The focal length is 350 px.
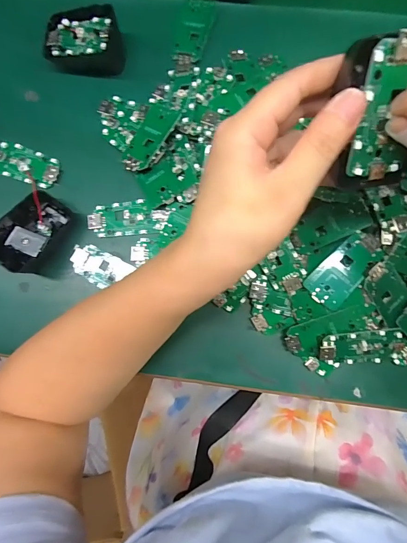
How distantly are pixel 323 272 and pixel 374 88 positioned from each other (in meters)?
0.141

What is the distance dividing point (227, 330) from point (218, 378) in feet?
0.138

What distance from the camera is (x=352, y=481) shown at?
0.292m

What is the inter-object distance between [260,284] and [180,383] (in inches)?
9.91

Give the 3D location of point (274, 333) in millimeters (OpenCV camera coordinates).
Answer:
(60, 52, 293)

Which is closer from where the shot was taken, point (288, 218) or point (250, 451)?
point (288, 218)

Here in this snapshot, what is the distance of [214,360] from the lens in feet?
0.981

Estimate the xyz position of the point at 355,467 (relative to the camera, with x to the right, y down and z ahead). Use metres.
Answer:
(0.131, 0.169, 0.300)

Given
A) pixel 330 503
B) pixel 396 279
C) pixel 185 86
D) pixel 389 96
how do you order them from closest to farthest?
pixel 389 96 → pixel 330 503 → pixel 396 279 → pixel 185 86

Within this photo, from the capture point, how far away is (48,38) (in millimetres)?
309

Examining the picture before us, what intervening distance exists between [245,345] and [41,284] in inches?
7.43

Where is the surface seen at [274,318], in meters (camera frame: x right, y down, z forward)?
(0.060, 0.039, 0.293)

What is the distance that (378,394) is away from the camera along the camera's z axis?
0.288 metres

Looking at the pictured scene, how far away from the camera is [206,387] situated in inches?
17.90

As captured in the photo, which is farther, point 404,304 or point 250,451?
point 250,451

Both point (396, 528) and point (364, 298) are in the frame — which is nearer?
point (396, 528)

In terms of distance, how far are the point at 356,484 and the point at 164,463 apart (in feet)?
0.643

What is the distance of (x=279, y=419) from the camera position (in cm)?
33.7

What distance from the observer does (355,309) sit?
27.2cm

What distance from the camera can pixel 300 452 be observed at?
12.07 inches

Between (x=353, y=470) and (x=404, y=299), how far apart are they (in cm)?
15.4

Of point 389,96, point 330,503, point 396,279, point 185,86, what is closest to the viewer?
point 389,96

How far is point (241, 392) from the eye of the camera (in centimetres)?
37.0
